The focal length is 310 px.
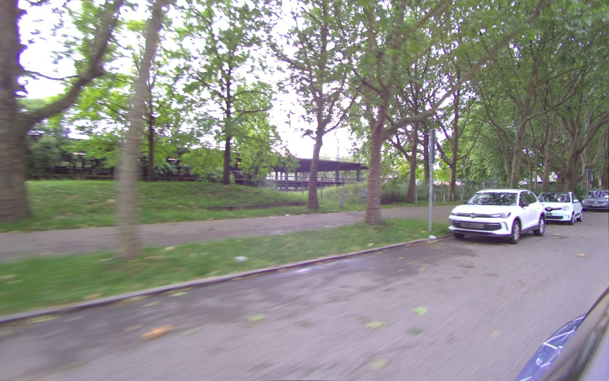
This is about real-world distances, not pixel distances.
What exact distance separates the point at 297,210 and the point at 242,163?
14.1 meters

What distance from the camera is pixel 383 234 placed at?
10074 millimetres

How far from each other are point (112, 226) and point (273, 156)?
1792cm

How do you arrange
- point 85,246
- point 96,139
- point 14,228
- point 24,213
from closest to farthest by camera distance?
point 85,246
point 14,228
point 24,213
point 96,139

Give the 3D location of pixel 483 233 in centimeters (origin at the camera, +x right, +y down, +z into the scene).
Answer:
(546, 134, 936)

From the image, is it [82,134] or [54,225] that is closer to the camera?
[54,225]

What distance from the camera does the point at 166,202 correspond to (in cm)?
1506

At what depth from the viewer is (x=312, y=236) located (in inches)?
375

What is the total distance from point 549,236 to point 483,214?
3.00 m

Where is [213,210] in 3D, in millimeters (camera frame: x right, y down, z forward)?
(-4396, 1154, 15875)

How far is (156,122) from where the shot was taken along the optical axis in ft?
82.5

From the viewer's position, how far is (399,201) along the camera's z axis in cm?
2482

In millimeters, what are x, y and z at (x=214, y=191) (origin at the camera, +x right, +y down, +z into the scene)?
(-5110, 297, 18662)

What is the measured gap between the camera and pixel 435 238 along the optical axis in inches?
400

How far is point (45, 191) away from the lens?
1402 cm

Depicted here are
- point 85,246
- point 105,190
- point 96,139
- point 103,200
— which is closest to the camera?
point 85,246

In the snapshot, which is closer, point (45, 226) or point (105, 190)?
point (45, 226)

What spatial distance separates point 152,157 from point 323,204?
14073mm

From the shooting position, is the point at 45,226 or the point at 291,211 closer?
the point at 45,226

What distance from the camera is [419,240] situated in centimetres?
956

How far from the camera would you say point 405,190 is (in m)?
26.1

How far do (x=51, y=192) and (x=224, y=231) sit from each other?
954 cm

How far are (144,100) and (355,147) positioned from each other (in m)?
23.4
